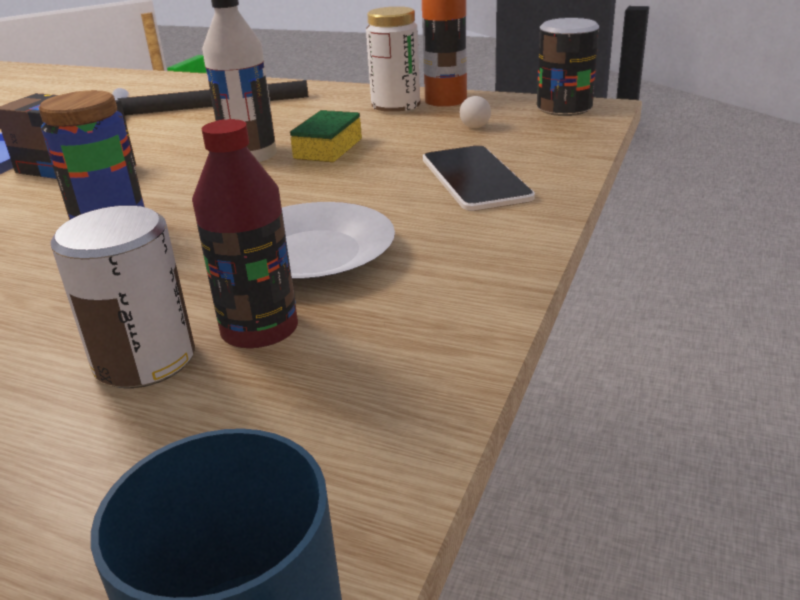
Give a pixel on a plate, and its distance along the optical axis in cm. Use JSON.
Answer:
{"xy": [333, 237], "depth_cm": 71.0}

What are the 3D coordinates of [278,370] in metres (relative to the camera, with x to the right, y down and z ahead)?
(-0.087, 0.050, 0.540)

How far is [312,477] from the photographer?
31.9cm

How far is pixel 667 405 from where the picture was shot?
1.740 metres

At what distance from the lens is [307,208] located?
0.740m

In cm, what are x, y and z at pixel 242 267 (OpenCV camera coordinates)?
(-11.1, -2.3, 53.0)

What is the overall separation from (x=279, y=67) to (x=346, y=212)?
13.715 feet

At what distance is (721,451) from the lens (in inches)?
63.15

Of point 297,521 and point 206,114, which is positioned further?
point 206,114

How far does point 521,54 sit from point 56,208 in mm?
2599

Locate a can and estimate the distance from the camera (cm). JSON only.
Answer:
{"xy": [567, 66], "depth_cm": 95.5}

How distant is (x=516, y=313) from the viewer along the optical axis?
1.930 feet

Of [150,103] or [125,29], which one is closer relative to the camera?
[150,103]

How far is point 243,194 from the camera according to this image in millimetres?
509

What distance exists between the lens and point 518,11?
301.0 cm

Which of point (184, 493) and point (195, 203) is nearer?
point (184, 493)

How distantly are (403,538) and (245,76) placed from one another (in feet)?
2.009

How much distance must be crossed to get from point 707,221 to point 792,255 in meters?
0.310

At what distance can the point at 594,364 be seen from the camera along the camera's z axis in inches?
74.35
